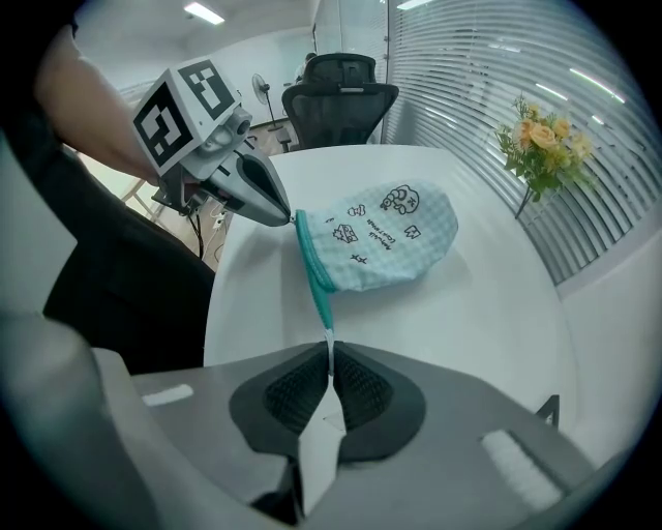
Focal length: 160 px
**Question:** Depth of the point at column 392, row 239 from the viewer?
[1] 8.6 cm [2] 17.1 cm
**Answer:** 2

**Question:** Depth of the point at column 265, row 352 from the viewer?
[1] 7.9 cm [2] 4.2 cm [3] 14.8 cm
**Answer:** 3

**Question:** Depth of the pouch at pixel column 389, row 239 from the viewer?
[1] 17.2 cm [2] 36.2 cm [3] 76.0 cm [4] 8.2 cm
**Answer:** 1

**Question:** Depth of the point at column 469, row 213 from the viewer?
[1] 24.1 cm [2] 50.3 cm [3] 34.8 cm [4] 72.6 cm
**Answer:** 1

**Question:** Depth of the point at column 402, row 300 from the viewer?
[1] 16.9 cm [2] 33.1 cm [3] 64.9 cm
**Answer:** 1

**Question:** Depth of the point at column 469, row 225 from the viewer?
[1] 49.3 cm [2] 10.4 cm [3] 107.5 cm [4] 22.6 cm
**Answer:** 4

